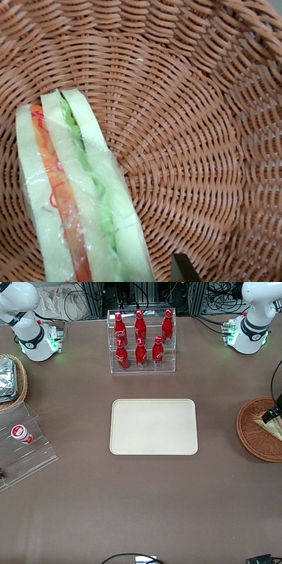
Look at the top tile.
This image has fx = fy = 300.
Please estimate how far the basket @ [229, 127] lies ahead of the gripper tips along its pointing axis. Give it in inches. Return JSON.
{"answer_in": 2.7}

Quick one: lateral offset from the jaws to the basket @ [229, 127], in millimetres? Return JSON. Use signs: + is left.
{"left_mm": -102}

